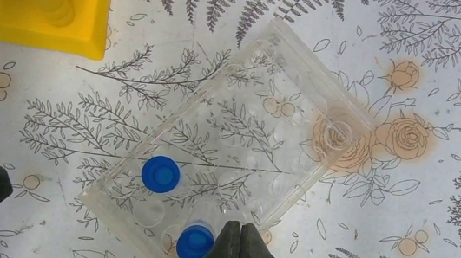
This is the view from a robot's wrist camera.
the blue cap located at (x=161, y=172) span across: 1.3 centimetres.
d(the blue cap located at (x=161, y=172), the floral table cover located at (x=455, y=209)): 19.3 centimetres.
the blue cap located at (x=161, y=172) compared to the floral table cover, nearer: The blue cap.
